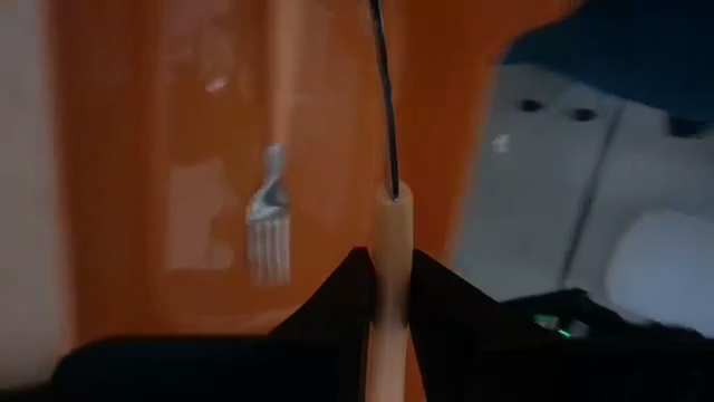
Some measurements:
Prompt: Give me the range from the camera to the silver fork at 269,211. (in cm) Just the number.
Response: 24.4

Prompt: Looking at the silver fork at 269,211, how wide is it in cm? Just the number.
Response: 2.8

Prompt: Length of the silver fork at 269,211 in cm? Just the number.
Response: 9.7

